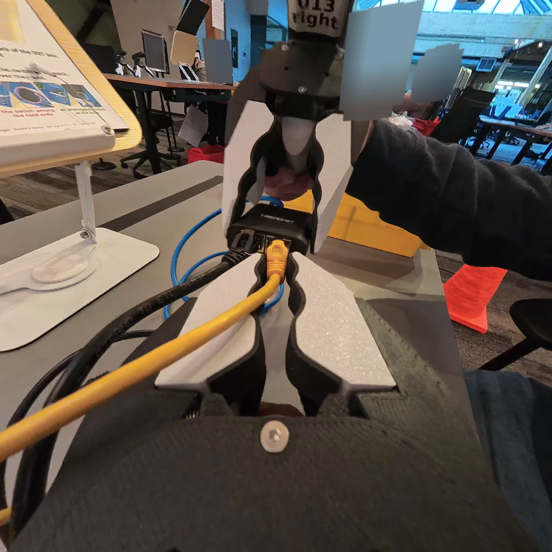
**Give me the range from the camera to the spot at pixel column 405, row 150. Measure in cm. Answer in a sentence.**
The picture puts the spot at pixel column 405, row 150 at a depth of 25.2 centimeters.

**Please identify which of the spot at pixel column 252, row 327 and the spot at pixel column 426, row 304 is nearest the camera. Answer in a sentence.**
Between the spot at pixel column 252, row 327 and the spot at pixel column 426, row 304, the one more in the foreground is the spot at pixel column 252, row 327.

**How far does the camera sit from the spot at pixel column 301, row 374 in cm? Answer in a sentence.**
The distance from the camera to the spot at pixel column 301, row 374 comes out to 7.0 centimeters.

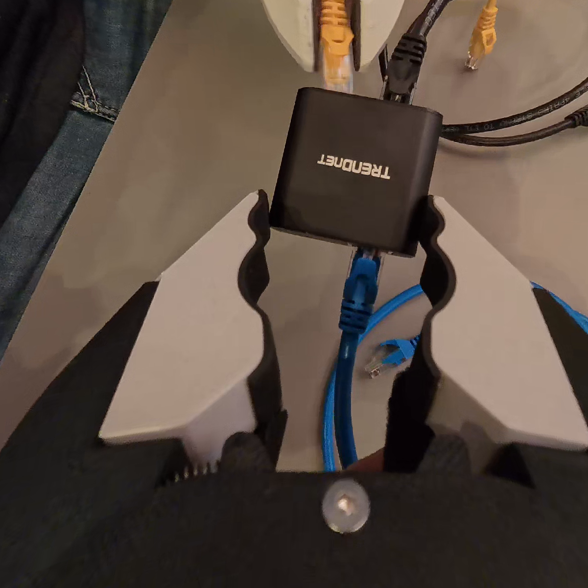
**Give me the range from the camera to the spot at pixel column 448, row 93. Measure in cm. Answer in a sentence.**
The picture puts the spot at pixel column 448, row 93 at a depth of 25.2 centimeters.

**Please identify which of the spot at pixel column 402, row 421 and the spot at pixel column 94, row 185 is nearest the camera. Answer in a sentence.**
Between the spot at pixel column 402, row 421 and the spot at pixel column 94, row 185, the one more in the foreground is the spot at pixel column 402, row 421.

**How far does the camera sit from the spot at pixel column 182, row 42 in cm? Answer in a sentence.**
The distance from the camera to the spot at pixel column 182, row 42 comes out to 30.2 centimeters.

